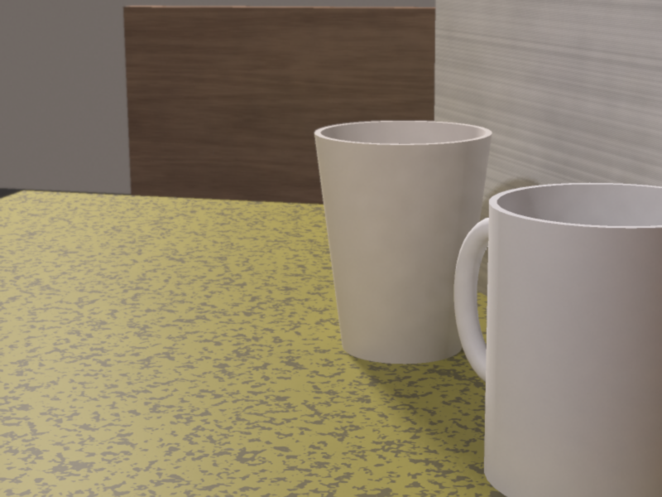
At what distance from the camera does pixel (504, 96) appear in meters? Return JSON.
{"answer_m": 0.753}
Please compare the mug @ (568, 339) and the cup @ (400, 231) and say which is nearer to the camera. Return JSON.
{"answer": "mug"}
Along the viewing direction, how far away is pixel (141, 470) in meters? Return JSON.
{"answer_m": 0.534}
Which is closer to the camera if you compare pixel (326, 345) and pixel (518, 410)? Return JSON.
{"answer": "pixel (518, 410)"}
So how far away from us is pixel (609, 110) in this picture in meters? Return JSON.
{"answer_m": 0.646}
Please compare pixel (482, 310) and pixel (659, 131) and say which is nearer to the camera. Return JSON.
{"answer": "pixel (659, 131)"}
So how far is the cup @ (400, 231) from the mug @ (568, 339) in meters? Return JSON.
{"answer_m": 0.183}
